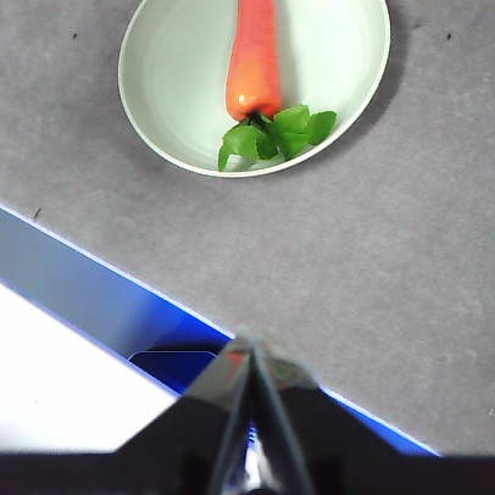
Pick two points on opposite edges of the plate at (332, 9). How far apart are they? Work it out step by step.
True span ≈ 19.7 cm
Edge pixels: (118, 63), (384, 63)
Apparent span = 384 - 118 = 266 px
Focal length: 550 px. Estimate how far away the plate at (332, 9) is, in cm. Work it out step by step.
Distance from the camera = focal length × true span / apparent span = 550 × 19.7 / 266 = 40.7 cm
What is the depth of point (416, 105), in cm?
37.4
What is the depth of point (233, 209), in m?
0.386
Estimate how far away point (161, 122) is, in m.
0.417
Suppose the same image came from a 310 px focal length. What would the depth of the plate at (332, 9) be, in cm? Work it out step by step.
Distance from the camera = focal length × true span / apparent span = 310 × 19.7 / 266 = 23.0 cm
